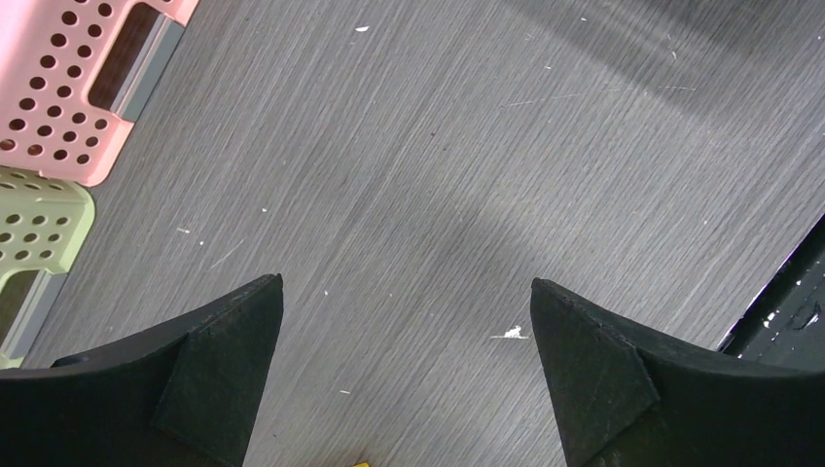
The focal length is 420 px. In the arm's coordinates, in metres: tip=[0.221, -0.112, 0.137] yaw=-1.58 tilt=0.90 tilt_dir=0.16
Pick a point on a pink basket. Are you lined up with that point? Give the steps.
Pink basket: at (64, 135)
Going straight down, the gripper lands at: (447, 266)
Gap right in the picture ≈ -0.259 m
Gap up in the picture ≈ 0.089 m
Picture right, in the arm's axes = (cos(yaw), sin(yaw)) = (cos(-1.58), sin(-1.58)) = (-0.009, -1.000)
Picture up, in the arm's axes = (-sin(yaw), cos(yaw)) = (1.000, -0.009)
Move = gap right × picture right + gap up × picture up = -0.259 × (-0.009, -1.000) + 0.089 × (1.000, -0.009) = (0.091, 0.258) m
Target = tip + move = (0.221, -0.112) + (0.091, 0.258) = (0.312, 0.146) m
Length of the move = √(0.091² + 0.258²) = 0.274 m
Lined up (within 0.02 m)? 0.274 ≥ 0.02, so no
